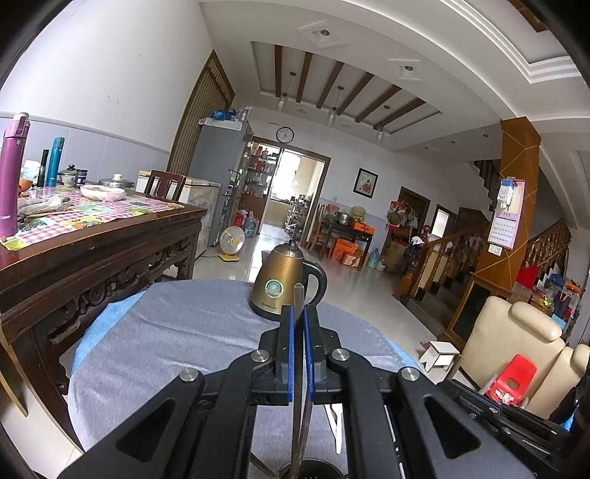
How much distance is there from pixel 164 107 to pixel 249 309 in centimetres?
218.1

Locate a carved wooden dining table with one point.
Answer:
(92,243)

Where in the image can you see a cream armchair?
(516, 350)

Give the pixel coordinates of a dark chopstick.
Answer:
(298, 424)

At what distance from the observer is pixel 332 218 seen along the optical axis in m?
4.41

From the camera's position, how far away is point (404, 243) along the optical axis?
16.068 ft

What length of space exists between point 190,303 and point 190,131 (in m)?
2.73

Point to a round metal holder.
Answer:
(310, 469)

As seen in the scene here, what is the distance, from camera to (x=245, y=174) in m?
4.19

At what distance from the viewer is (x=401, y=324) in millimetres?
2347

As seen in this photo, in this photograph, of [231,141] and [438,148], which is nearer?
[231,141]

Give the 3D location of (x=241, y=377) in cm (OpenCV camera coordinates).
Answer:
(-1.8, 4.2, 6.7)

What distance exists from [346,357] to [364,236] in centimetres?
446.4

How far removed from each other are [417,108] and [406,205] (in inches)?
110.57

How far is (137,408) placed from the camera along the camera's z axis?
227 mm

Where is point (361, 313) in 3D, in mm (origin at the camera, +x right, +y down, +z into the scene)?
(745, 675, 2372)

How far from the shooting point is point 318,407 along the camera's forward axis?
0.36 meters

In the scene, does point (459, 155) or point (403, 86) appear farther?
point (459, 155)

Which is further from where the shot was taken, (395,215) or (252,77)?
(395,215)

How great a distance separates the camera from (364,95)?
268.6 centimetres

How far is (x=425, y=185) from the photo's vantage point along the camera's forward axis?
15.662 feet
